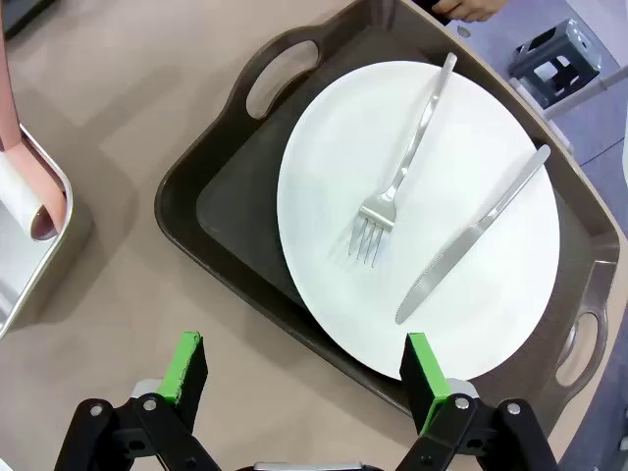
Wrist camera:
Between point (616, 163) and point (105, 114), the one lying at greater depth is point (616, 163).
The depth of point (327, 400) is 23.9 cm.
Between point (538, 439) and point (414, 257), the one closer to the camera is point (538, 439).
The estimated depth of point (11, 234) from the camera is 20.4 cm.
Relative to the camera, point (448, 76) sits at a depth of 26.6 cm.
